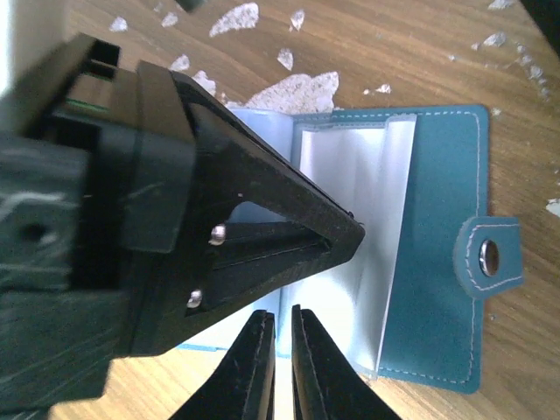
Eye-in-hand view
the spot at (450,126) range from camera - 133mm
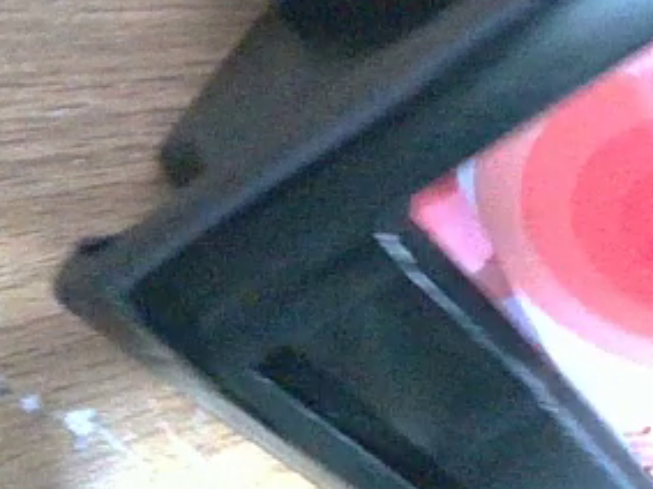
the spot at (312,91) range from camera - 91mm
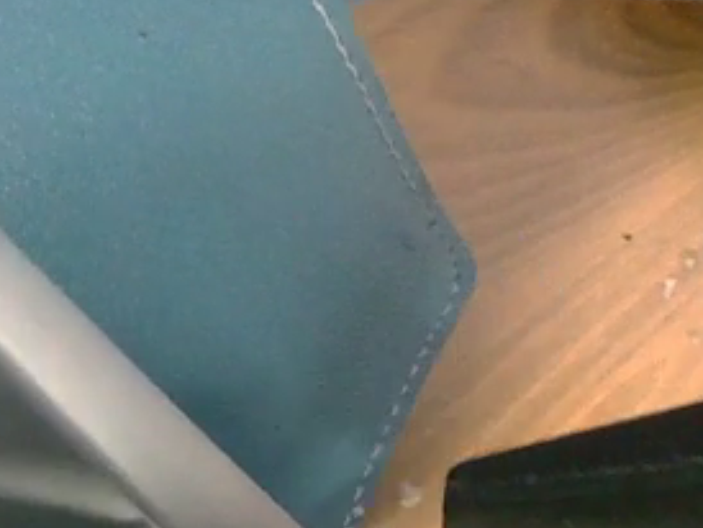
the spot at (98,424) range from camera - 83mm
